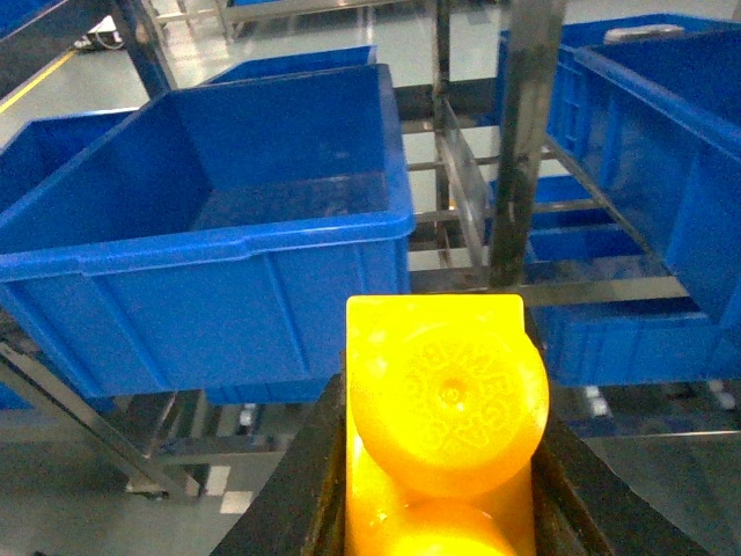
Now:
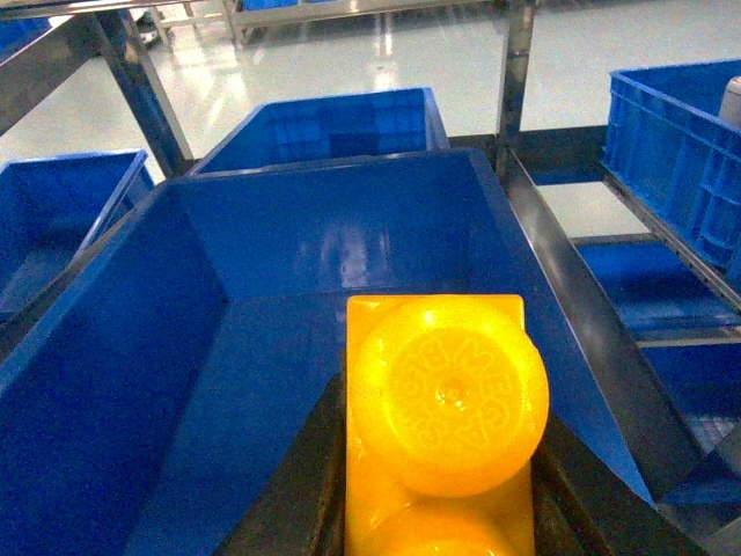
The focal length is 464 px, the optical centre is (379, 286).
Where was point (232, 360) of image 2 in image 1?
[214, 221]
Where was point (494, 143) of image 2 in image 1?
[432, 91]
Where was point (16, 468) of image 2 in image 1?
[82, 215]
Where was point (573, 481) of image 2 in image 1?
on the gripper
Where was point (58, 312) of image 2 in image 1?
[100, 144]
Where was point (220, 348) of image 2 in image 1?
[206, 215]
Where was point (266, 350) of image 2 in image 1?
[240, 214]
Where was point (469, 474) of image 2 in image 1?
on the gripper
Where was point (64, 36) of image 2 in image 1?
[85, 0]
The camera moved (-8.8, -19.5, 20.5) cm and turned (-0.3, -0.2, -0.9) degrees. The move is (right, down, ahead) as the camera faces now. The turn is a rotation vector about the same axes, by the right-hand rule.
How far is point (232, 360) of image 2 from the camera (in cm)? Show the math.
In image 1: (214, 221)
Lens distortion: small
With the camera's turn undone = (214, 221) rotated by (0.3, 0.2, 0.9) degrees = (217, 216)
Shift in y = 216 - 360 = -144 px
Pixels from centre = 216 - 286 = -70 px
Depth = (focal length × move down - pixels from centre × move ahead) / shift = (464 × (-19.5) - (-70) × 20.5) / (-144) = (-9048 - (-1435)) / (-144) = -7613 / (-144) = 52.9 cm
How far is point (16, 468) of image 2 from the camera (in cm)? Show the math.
In image 1: (82, 215)
Lens distortion: small
With the camera's turn undone = (82, 215) rotated by (0.3, 0.2, 0.9) degrees = (85, 208)
Shift in y = 208 - 468 = -260 px
Pixels from centre = 208 - 286 = -78 px
Depth = (focal length × move down - pixels from centre × move ahead) / shift = (464 × (-19.5) - (-78) × 20.5) / (-260) = (-9048 - (-1599)) / (-260) = -7449 / (-260) = 28.6 cm
